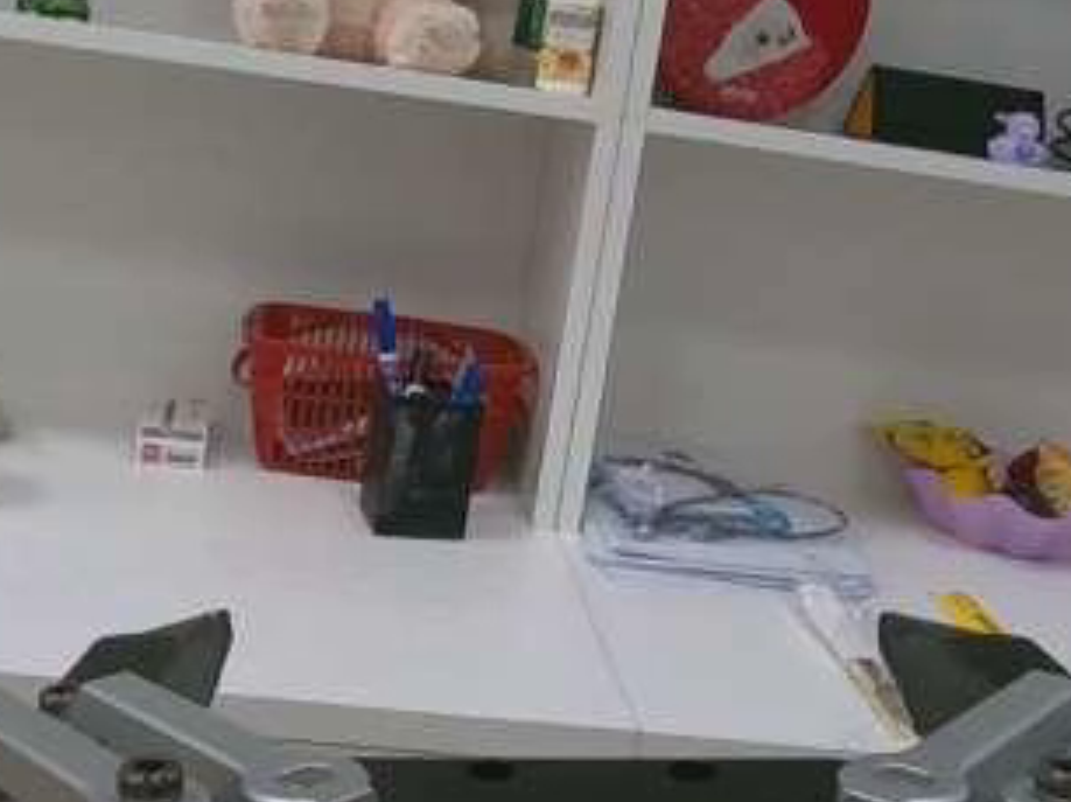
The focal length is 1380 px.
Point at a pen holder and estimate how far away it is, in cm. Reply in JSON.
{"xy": [418, 481], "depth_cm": 104.4}
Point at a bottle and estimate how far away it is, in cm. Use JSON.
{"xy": [558, 15], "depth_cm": 108.4}
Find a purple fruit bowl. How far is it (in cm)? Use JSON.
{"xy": [992, 523], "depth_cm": 121.7}
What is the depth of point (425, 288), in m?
1.31
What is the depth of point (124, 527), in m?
0.98
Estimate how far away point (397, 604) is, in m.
0.93
